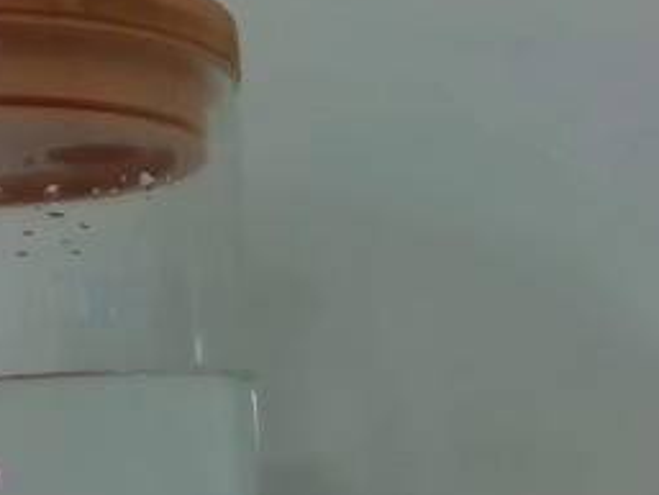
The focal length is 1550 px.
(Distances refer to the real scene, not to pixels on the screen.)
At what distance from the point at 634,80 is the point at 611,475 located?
0.115m

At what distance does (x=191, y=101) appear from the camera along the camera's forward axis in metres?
0.398

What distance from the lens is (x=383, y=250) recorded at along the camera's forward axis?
19.50 inches

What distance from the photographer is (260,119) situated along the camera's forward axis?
524 millimetres

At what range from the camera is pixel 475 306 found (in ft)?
1.564

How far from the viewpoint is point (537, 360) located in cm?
46.5

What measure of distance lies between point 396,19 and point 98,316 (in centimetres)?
17.3

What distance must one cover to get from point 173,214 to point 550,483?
5.79 inches

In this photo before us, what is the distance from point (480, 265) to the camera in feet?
1.563

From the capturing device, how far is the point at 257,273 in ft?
1.708

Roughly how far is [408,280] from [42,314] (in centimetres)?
15.6

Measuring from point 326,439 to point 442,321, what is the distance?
0.189 feet

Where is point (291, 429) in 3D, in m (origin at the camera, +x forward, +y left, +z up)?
(0.511, 0.013, -0.060)

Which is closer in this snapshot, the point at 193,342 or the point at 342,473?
the point at 193,342

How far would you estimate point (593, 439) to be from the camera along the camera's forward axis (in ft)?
1.489

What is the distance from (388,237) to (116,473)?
0.525 ft

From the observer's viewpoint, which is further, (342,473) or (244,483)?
(342,473)

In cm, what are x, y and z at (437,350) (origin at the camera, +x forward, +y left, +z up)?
(48.3, -3.4, -3.2)

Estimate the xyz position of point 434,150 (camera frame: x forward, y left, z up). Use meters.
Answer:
(0.488, -0.033, 0.030)

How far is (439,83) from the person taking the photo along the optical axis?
48.9 cm
